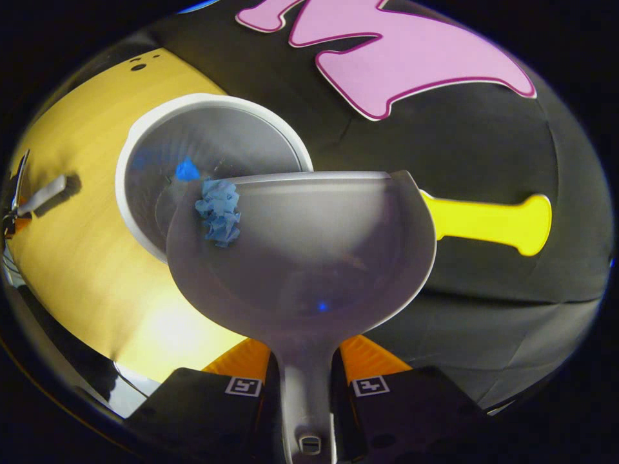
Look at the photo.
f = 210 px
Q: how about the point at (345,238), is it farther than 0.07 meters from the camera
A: yes
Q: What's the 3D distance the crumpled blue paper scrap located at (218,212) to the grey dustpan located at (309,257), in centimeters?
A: 8.9 centimeters
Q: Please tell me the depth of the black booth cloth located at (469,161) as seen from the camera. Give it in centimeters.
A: 23.7 centimeters
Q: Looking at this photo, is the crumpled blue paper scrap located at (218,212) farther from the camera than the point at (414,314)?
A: no
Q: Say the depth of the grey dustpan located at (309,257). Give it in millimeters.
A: 164 millimeters
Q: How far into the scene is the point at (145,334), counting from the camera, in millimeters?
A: 286 millimeters
